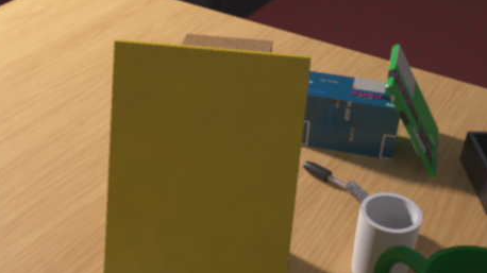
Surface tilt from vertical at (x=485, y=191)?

Approximately 0 deg.

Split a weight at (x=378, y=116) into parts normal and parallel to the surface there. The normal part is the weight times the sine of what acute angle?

Approximately 0 deg.

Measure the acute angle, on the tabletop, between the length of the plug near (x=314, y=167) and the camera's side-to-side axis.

Approximately 42 deg.

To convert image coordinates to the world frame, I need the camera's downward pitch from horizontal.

Approximately 35 deg.

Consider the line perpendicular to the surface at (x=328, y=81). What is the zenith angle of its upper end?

Approximately 0 deg.

